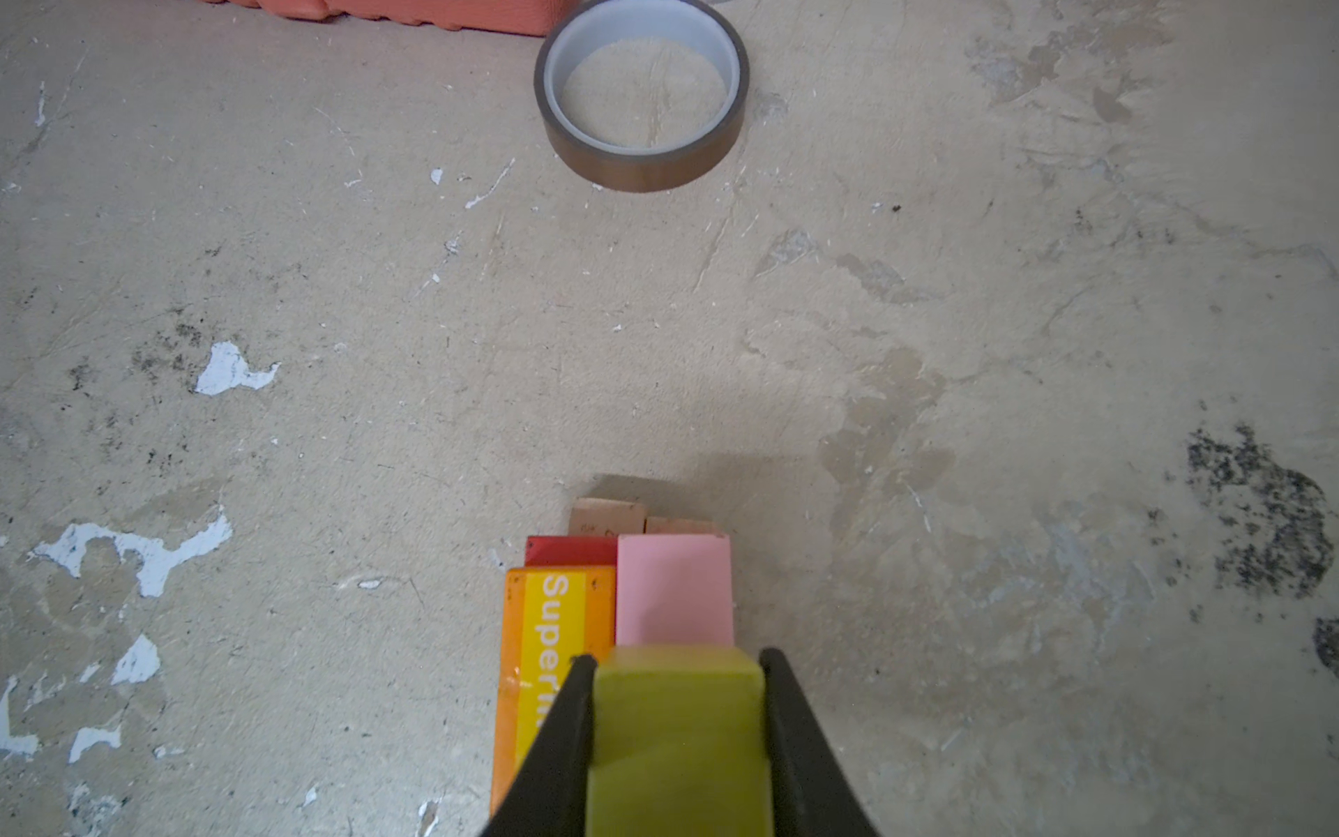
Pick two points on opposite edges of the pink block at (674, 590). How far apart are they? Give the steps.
Actual size ≈ 2.9 cm
Edges: (616, 590), (731, 590)
Size in the image = 731 - 616 = 115 px
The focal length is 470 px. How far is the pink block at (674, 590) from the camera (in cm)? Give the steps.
Distance = focal length × actual size / size in the image = 470 × 2.9 / 115 = 11.9 cm
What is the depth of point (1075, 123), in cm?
21.2
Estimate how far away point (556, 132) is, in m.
0.197
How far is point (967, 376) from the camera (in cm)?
18.1
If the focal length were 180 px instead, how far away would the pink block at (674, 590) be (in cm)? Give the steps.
Distance = focal length × actual size / size in the image = 180 × 2.9 / 115 = 4.5 cm
